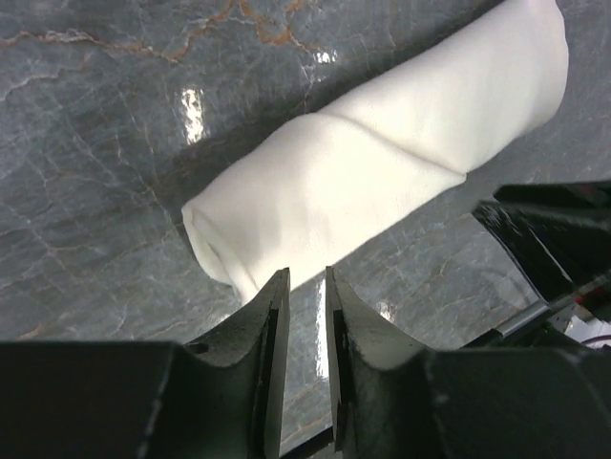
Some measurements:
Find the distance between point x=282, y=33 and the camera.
About 16.9 centimeters.
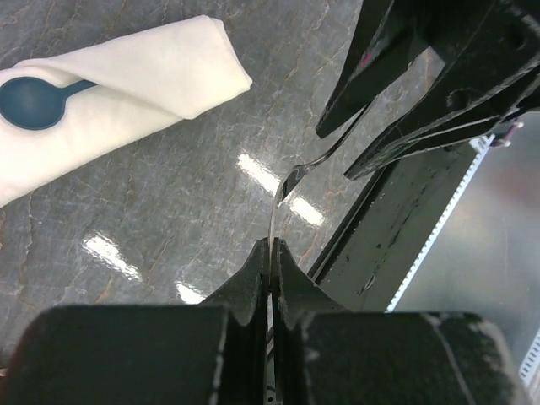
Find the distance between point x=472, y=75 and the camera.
About 12.0 centimeters.
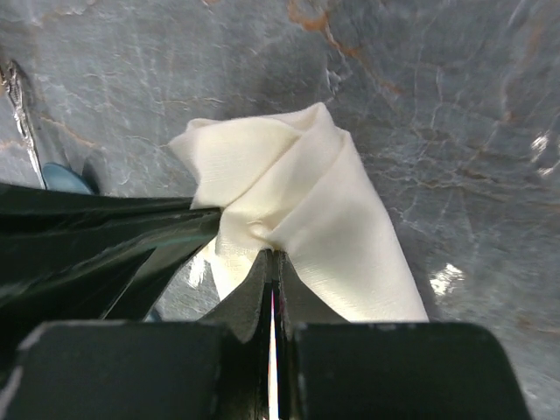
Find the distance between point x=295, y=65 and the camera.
About 13.0 centimeters.
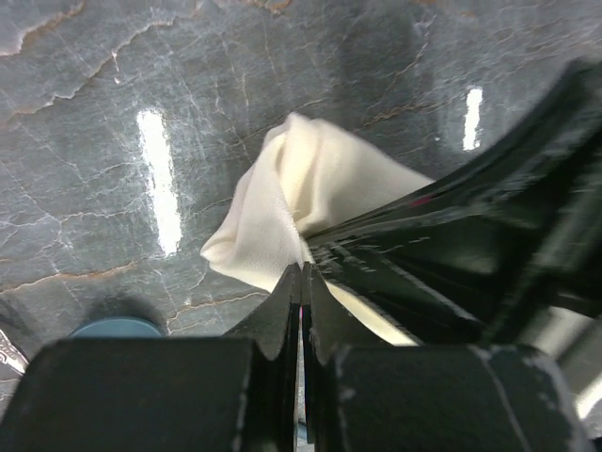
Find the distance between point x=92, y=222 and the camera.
About 16.2 centimeters.
